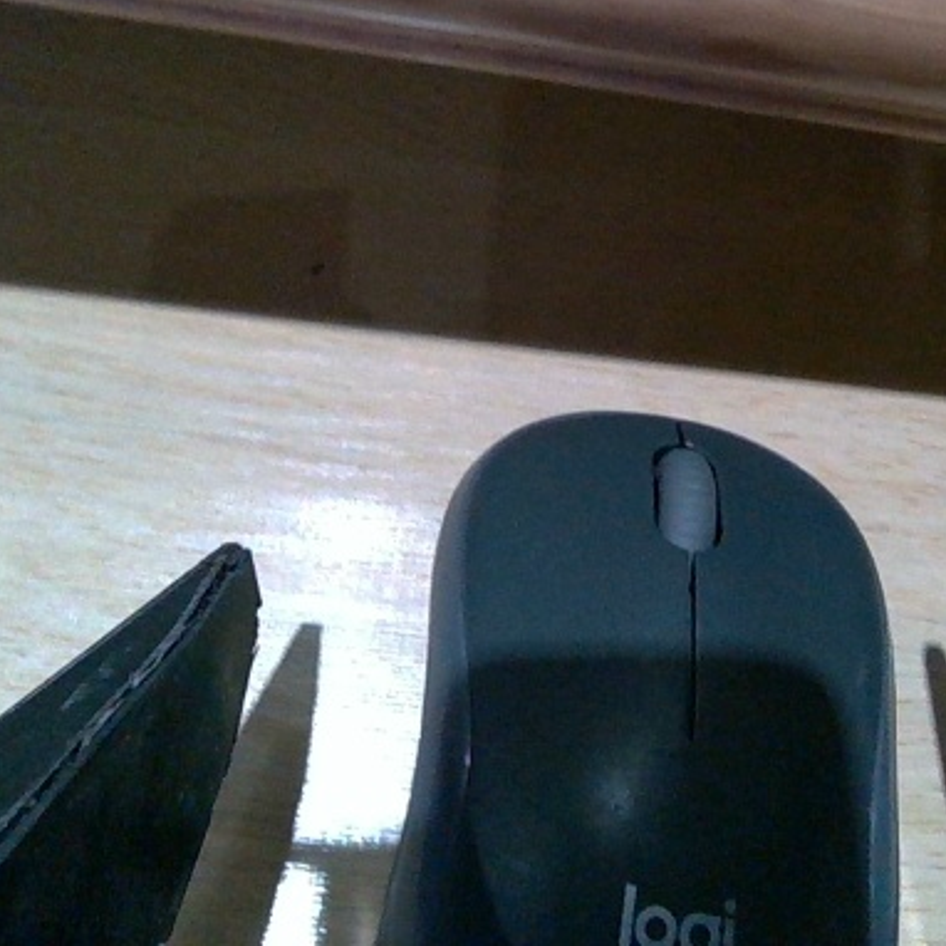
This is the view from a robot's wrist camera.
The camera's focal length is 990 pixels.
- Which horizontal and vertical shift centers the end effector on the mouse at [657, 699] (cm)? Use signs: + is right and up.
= (+0.1, -1.2)
